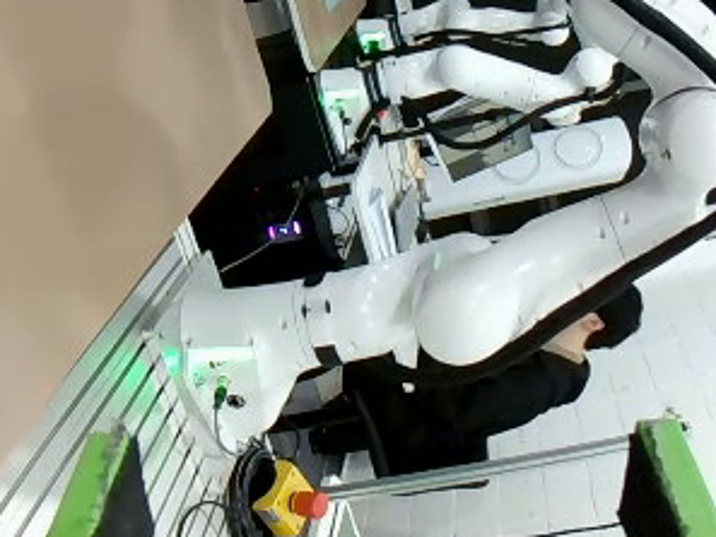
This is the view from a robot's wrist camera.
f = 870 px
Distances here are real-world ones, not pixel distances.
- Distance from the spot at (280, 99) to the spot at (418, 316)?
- ~43.6 inches.
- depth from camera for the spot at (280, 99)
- ~78.1 inches.
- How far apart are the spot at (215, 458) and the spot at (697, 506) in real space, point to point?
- ~39.0 inches.
